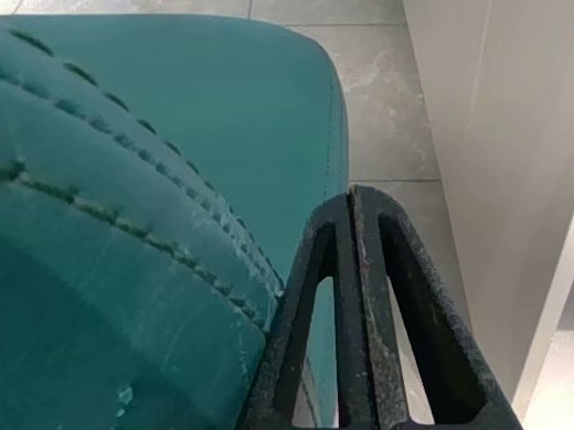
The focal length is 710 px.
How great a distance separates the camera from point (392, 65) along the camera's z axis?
4.980ft

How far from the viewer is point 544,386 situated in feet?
2.62

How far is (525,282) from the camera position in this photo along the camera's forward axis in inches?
25.87

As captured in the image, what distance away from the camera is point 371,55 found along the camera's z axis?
5.111 ft

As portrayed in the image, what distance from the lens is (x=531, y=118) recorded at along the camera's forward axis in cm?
63.1

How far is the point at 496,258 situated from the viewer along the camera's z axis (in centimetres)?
77.6
